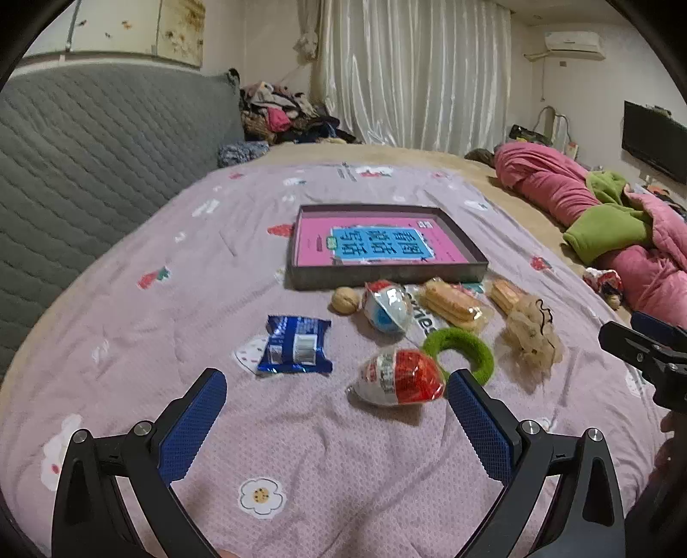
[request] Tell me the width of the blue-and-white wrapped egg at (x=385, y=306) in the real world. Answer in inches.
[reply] About 2.3 in, judging by the image.
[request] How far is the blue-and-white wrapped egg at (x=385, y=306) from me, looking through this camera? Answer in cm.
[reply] Roughly 27.5 cm.
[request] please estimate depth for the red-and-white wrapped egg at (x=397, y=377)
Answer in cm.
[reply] Its depth is about 19.4 cm.
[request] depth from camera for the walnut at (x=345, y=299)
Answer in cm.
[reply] The camera is 32.4 cm from the walnut at (x=345, y=299).
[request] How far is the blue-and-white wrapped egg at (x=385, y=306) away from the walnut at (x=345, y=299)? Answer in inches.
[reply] Roughly 2.5 in in a straight line.
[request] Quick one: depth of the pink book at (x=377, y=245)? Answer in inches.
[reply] 17.9 in.
